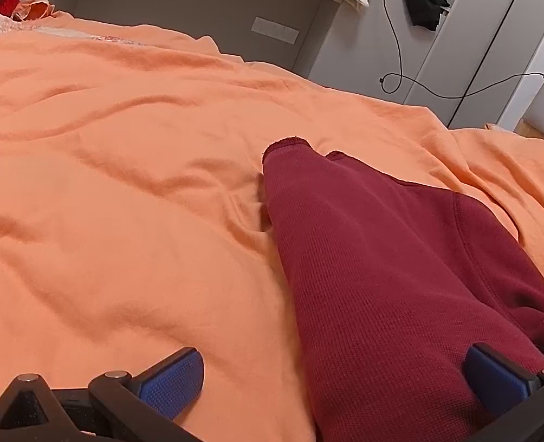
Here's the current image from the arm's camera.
1. Point to an orange bedcover.
(85,183)
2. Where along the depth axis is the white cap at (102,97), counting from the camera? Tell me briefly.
The camera can't see the white cap from here.
